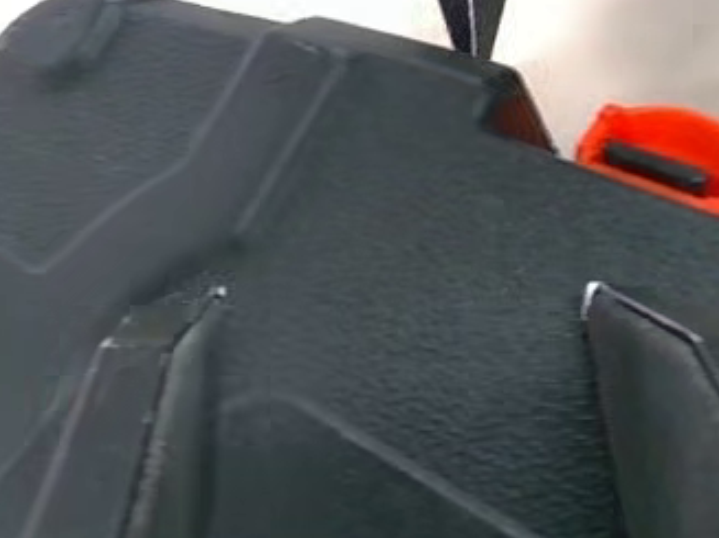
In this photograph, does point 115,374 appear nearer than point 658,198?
Yes

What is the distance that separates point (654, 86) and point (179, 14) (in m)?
0.092

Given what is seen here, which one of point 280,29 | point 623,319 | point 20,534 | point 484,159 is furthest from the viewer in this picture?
point 280,29

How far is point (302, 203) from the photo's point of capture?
0.127 meters

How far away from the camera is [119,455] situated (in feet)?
0.215

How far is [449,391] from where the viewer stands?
107 mm

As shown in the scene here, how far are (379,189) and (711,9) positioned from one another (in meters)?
0.095

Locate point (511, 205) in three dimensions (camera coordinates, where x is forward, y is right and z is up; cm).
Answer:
(11.5, 2.0, 0.8)

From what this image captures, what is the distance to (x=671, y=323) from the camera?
0.296ft

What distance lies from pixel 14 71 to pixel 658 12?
0.419 feet

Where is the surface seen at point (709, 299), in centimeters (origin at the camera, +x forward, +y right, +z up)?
(10.2, 4.1, -0.4)

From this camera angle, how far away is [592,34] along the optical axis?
0.181 meters

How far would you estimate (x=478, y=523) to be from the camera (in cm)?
9.9

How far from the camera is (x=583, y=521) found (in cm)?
9.6

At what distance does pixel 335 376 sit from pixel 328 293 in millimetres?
12

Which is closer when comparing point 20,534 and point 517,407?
point 20,534

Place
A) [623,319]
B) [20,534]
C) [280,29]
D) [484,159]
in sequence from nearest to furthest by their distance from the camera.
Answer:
[20,534]
[623,319]
[484,159]
[280,29]

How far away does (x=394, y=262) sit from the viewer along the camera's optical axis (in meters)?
0.117

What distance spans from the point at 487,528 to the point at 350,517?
0.017 metres

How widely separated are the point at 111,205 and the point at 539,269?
7.1 cm

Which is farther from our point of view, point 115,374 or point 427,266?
point 427,266

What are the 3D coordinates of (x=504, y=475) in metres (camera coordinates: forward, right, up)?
(0.100, 0.017, -0.024)

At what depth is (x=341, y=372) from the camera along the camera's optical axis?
0.371 feet
